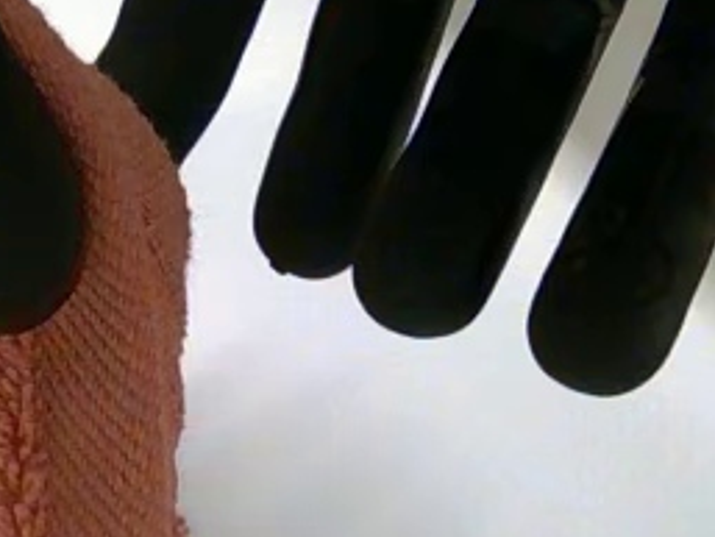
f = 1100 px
Distance, pixel column 474, row 446 to pixel column 627, row 471 in centimetres? Say it as you would aloud.
Eight centimetres.
I'd like the distance from the camera to pixel column 371, row 360. Measure in centimetres. Say it as you would aloud.
Thirty-seven centimetres.
Would you say pixel column 627, row 471 sits under 20 centimetres away from the camera?
No.
Let me know the depth of pixel column 379, row 432. Measure in centimetres. Say it as you would aloud.
Thirty-four centimetres.
What distance separates pixel column 343, row 340 from the camera in centimetres? Say it as you would aloud.
Thirty-seven centimetres.
Camera distance of pixel column 574, row 477 in centimetres? Say it as you would aloud.
Thirty-nine centimetres.
Tell me if pixel column 474, row 446 is nearer to the camera than 20 centimetres.
No.
